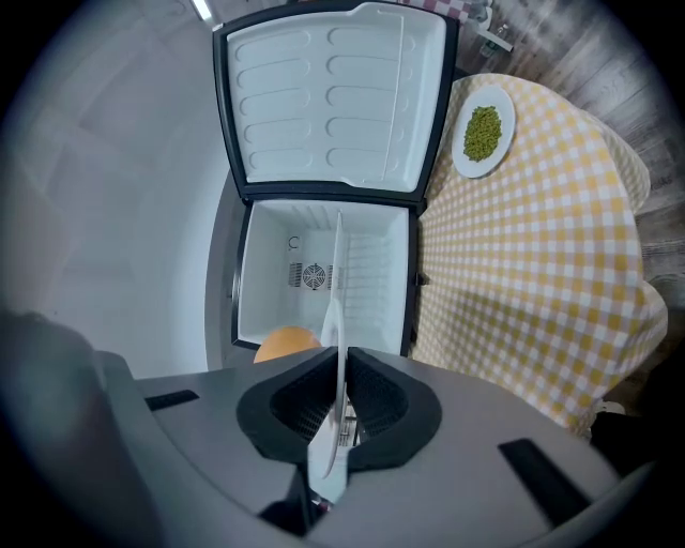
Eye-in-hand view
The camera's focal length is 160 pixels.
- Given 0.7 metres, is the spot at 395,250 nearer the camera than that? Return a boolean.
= True
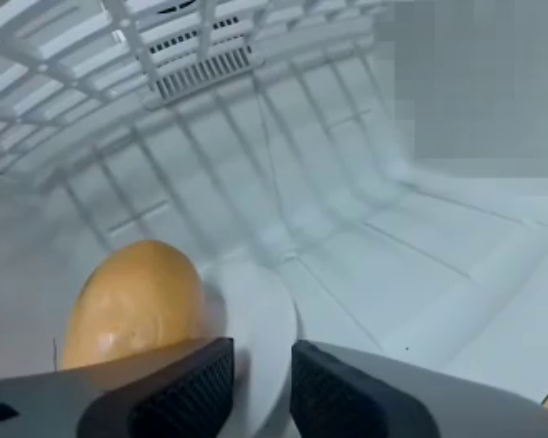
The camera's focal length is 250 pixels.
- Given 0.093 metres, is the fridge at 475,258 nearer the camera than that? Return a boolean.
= False
